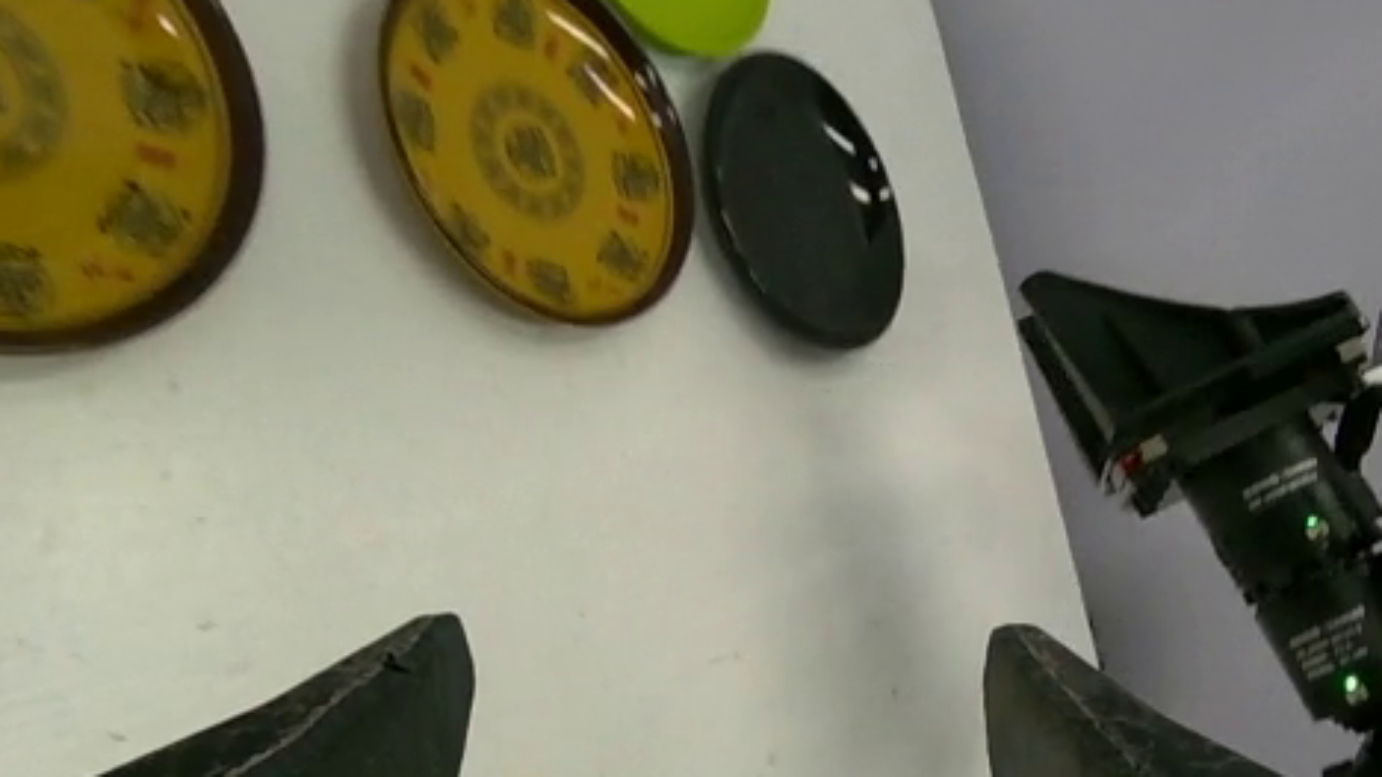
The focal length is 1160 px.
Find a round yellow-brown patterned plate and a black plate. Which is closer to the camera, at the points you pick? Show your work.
Round yellow-brown patterned plate: at (533, 119), depth: about 45.2 cm
Black plate: at (801, 202), depth: about 57.7 cm
Compare the depths: 45.2 < 57.7
Answer: round yellow-brown patterned plate
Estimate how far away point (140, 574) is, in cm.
31.7
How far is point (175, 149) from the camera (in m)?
0.339
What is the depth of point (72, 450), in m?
0.309
